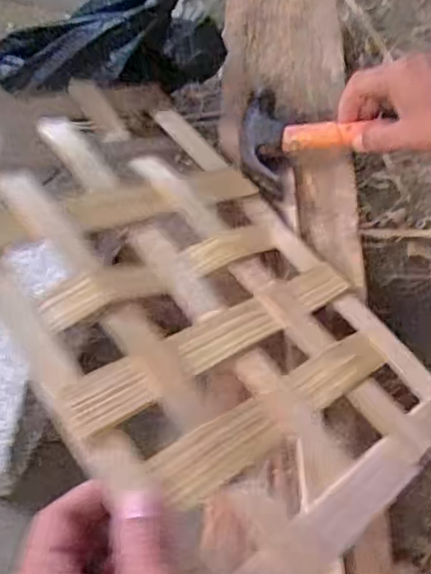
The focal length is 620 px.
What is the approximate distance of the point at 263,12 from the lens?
61.4 cm

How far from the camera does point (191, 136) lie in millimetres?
493

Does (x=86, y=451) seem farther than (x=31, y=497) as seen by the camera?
No

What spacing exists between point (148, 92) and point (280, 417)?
30.1 centimetres

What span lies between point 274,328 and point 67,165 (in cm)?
17.3

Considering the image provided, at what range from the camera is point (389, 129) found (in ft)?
1.484

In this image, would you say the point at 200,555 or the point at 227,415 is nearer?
the point at 200,555

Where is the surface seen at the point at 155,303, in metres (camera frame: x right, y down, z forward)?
(-0.035, 0.009, 0.360)

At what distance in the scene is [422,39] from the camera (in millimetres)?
627

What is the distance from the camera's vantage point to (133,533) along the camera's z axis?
259 millimetres

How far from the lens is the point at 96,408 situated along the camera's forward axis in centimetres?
30.3

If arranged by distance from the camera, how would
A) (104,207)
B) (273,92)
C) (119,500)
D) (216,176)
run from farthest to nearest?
(273,92) > (216,176) > (104,207) > (119,500)

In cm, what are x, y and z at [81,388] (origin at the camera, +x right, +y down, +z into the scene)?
(-6.6, 5.0, 30.6)

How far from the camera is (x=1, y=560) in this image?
16.27 inches

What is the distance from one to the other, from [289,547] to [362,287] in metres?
0.205

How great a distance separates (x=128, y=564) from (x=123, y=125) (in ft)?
1.034

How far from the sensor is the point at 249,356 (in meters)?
0.363

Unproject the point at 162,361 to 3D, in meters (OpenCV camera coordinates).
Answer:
(-0.028, 0.040, 0.334)

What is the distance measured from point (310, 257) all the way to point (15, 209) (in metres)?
0.208

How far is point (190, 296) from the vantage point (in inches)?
14.80

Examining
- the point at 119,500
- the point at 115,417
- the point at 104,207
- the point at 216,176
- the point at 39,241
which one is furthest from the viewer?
the point at 216,176

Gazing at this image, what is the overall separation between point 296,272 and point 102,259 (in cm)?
14.1

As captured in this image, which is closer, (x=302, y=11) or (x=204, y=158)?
(x=204, y=158)
